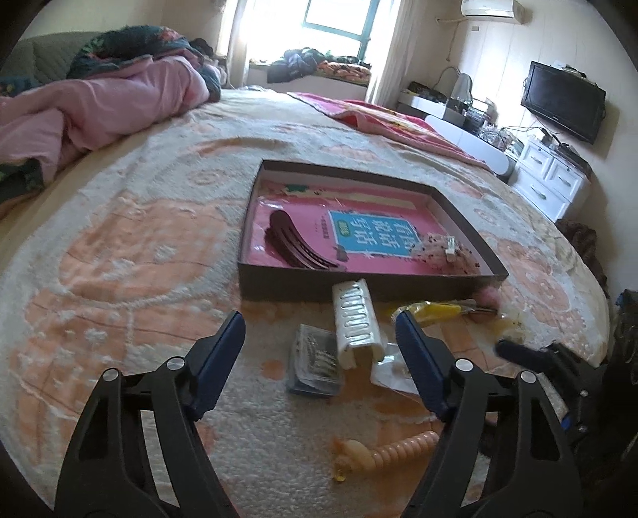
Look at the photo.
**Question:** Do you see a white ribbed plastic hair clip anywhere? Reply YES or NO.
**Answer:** YES

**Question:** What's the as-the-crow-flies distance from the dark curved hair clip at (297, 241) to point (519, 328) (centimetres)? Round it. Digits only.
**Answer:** 25

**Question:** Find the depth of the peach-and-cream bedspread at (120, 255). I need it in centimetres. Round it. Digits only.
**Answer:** 20

